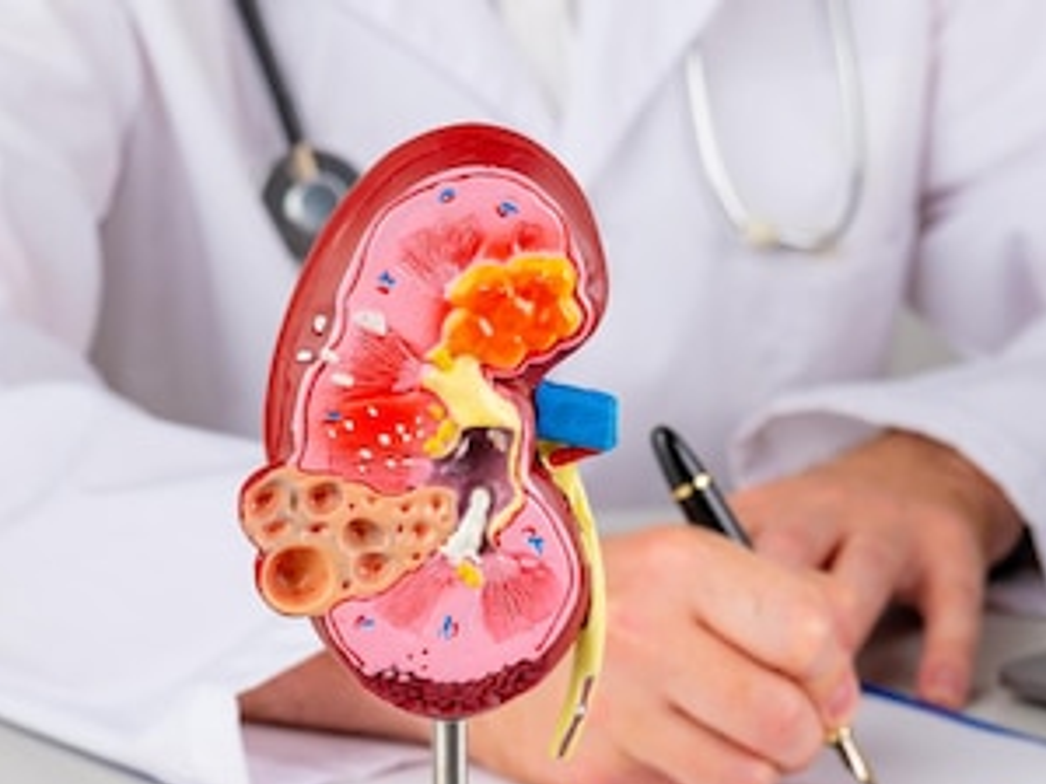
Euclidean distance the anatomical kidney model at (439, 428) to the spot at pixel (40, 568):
0.37 m.
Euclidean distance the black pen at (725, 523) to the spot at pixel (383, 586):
0.34 m.
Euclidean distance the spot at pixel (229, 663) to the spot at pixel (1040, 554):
0.32 m.
